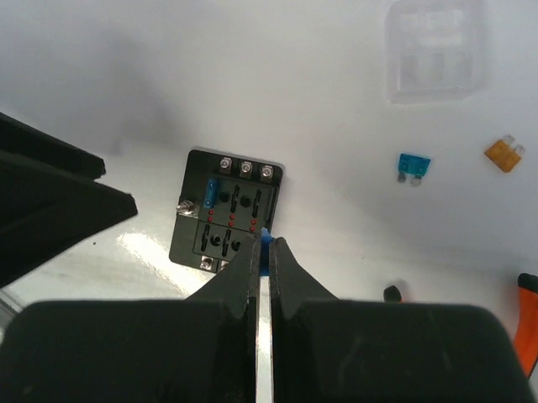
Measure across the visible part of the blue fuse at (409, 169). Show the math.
Real size ≈ 1.8 cm
Endpoints: (398, 167), (426, 172)
Apparent size = √((426 - 398)² + (172 - 167)²) = 28 px
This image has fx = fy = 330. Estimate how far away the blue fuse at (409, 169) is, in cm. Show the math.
Depth = focal length · real size / apparent size = 330 · 1.8 / 28 = 21.2 cm
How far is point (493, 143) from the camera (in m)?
0.21
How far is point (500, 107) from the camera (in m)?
0.21
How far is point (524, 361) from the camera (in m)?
0.20
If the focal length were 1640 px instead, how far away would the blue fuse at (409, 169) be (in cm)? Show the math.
Depth = focal length · real size / apparent size = 1640 · 1.8 / 28 = 105.4 cm
